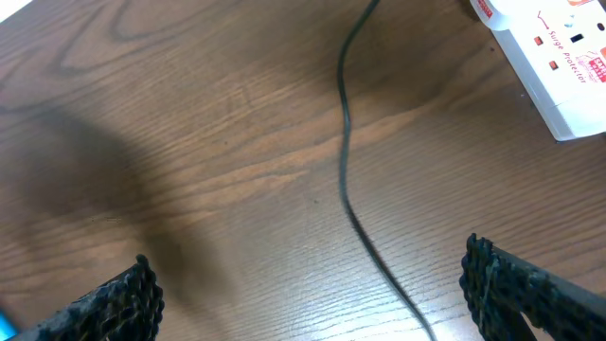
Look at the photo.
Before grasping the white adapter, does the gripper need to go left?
No.
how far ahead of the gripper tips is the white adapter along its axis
7.4 inches.
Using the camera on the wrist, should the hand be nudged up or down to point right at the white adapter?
Up.
